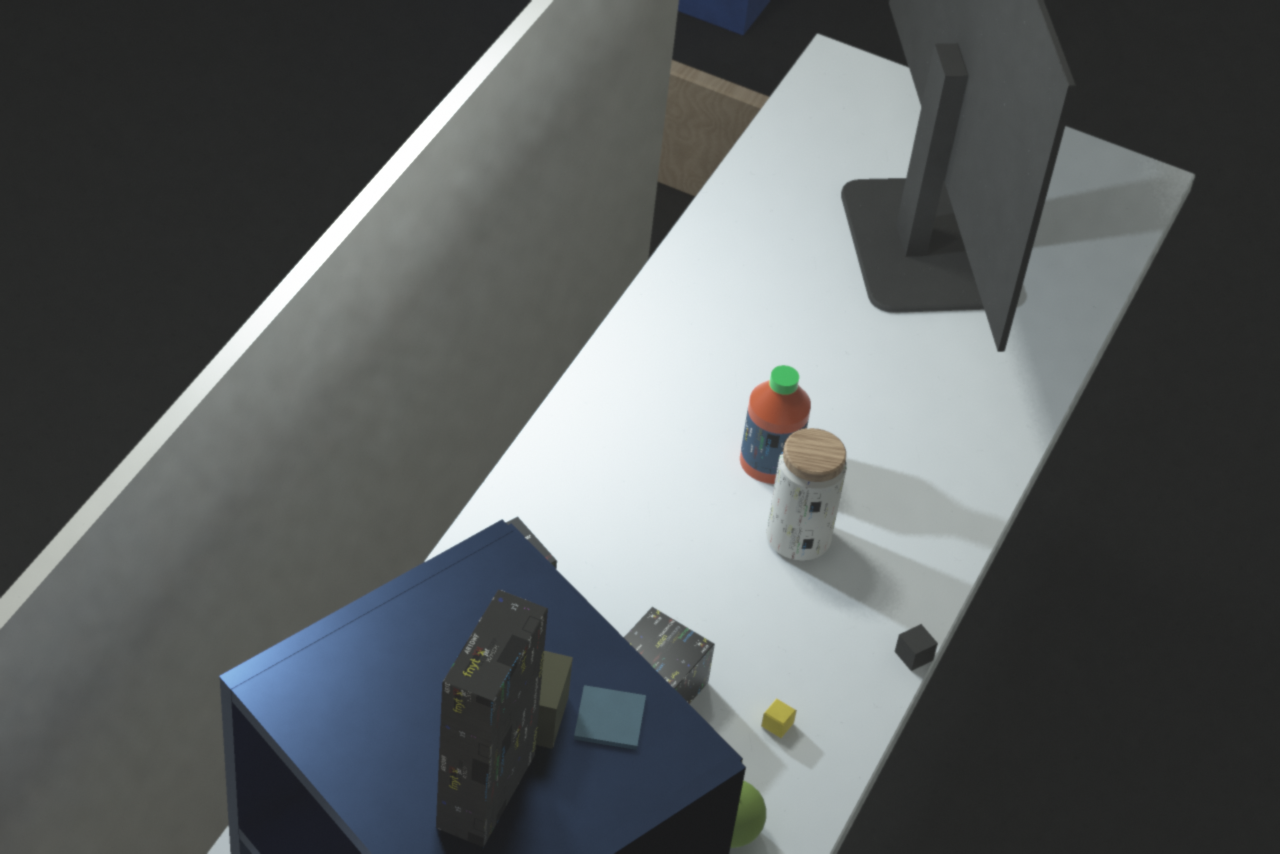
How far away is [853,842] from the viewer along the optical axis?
11.588 feet

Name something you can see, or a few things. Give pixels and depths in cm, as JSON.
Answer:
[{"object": "jar", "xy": [806, 494], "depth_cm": 257.9}, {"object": "monitor", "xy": [982, 156], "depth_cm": 274.3}]

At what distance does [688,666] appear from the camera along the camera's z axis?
2.475 m

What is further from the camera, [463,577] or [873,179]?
[873,179]

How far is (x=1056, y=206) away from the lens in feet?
10.077

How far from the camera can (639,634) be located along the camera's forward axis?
8.191 ft

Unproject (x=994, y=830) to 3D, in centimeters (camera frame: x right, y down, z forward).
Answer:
(49.3, 56.1, 356.5)

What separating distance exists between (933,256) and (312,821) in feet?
3.806

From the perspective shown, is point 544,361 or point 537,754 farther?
point 544,361

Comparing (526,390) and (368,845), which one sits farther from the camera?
(526,390)

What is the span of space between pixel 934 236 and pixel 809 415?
1.349 feet

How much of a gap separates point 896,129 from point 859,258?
25.1 centimetres

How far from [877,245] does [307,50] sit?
1.876 meters

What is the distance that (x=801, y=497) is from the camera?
2.584m

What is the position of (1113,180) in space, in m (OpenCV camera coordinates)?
(0.575, -0.299, 3.113)

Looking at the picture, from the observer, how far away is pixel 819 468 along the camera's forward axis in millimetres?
2564

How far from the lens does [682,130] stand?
431.2 centimetres

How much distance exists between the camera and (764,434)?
8.790 ft
